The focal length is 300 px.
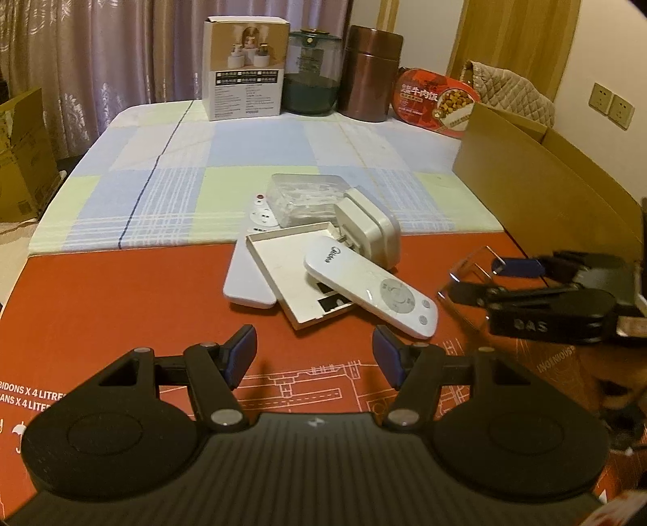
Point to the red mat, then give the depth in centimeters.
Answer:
[101,308], 20.0 centimeters

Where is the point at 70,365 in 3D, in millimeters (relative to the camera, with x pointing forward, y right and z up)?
(160, -183, -80)

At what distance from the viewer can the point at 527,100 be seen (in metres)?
0.632

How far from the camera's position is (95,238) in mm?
248

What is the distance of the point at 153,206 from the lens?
0.961 ft

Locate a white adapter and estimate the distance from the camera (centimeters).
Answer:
(370, 232), 22.9 centimeters

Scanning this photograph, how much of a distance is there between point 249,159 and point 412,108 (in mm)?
396

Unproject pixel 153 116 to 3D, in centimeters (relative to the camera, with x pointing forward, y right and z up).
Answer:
(47.1, -31.0, 26.9)

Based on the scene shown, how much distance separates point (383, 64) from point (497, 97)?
0.386 metres

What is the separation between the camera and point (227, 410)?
63 millimetres

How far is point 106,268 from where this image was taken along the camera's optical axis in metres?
0.228

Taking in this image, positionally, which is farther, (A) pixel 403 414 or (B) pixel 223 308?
(B) pixel 223 308

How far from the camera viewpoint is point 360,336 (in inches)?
8.72

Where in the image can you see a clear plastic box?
[307, 196]

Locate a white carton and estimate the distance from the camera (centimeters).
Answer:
(245, 68), 42.4 centimeters

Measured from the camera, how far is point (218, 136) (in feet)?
1.404

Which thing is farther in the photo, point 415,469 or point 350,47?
point 350,47

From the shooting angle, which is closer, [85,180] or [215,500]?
[215,500]

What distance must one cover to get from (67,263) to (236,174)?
0.224 meters

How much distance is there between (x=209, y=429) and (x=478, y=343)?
0.781 feet

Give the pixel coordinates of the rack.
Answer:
[469, 279]

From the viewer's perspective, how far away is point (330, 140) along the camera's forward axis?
0.462 m

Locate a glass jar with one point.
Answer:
(311, 72)
